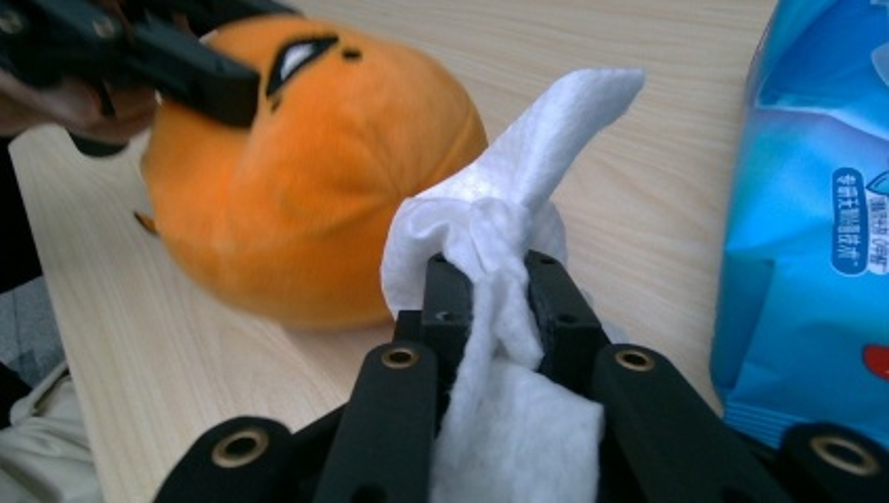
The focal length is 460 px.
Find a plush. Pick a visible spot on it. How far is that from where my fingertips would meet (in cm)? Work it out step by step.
Where the fingertips would meet: at (479, 278), depth ≈ 11.2 cm
Plush: at (279, 193), depth ≈ 12.7 cm
Forward = object depth - fingertip depth = 12.7 - 11.2 = 1.5 cm
Right of the fingertips ≈ -5.4 cm
Down from the fingertips ≈ -2.3 cm
Straight-line distance = sqrt(forward^2 + right^2 + down^2) = sqrt(1.5^2 + (-5.4)^2 + (-2.3)^2) = 6.1 cm
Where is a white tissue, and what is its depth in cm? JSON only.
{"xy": [516, 445], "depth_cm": 6.4}
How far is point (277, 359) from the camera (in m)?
0.198
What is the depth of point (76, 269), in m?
0.284
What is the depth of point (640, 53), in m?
0.285
